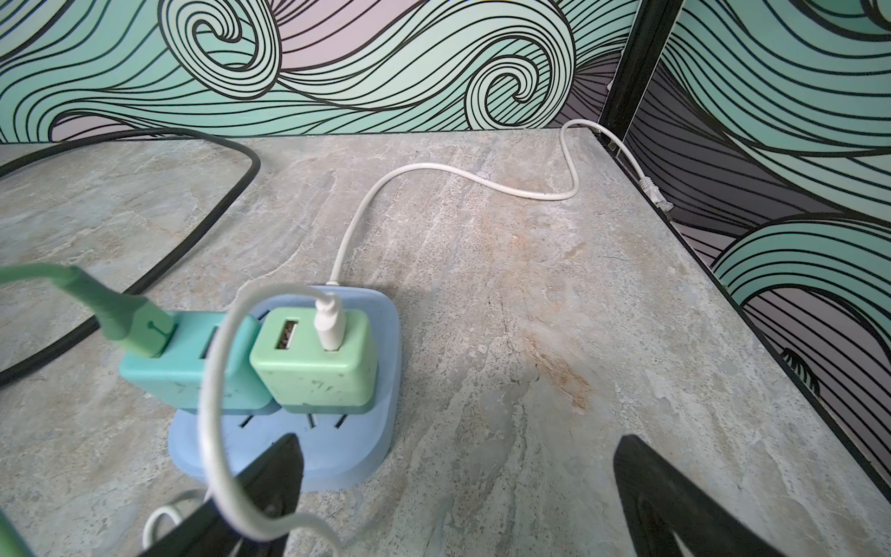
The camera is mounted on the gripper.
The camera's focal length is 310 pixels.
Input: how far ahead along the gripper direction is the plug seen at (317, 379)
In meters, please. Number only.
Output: 0.035
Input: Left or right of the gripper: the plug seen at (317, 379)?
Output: left
